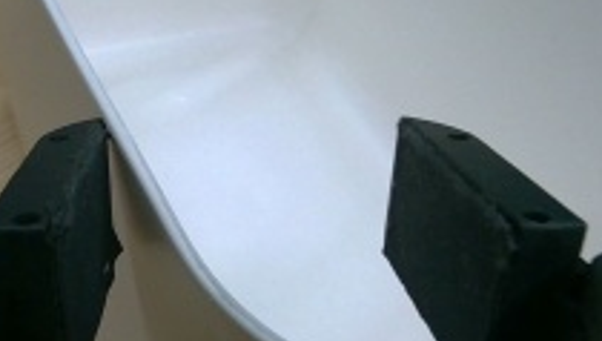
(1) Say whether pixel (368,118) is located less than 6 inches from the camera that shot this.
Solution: no
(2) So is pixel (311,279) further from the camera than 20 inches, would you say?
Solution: no
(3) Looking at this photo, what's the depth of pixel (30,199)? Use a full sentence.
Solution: From the viewpoint of this photo, pixel (30,199) is 3.1 inches away.
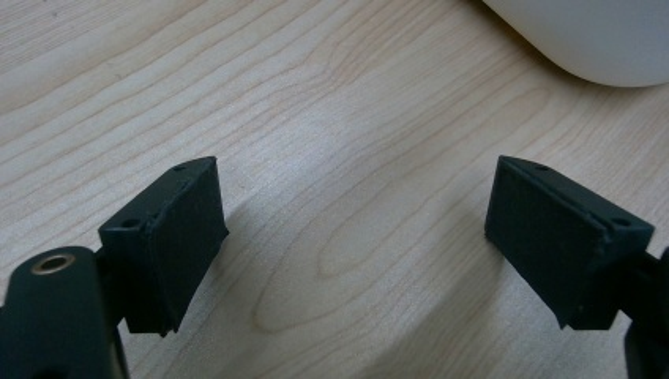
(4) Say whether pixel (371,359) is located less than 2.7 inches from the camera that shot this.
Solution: no
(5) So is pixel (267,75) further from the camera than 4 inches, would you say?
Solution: yes
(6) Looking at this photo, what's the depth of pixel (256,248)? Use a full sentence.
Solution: From the viewpoint of this photo, pixel (256,248) is 4.0 inches away.
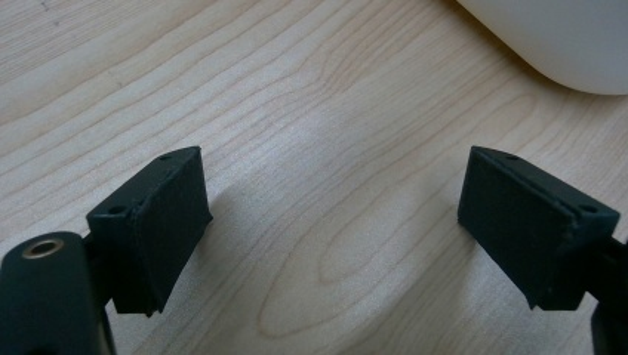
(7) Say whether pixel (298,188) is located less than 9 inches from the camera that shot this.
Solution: yes
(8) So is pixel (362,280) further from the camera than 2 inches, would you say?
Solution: yes
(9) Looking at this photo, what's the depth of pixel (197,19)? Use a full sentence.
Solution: From the viewpoint of this photo, pixel (197,19) is 5.3 inches away.
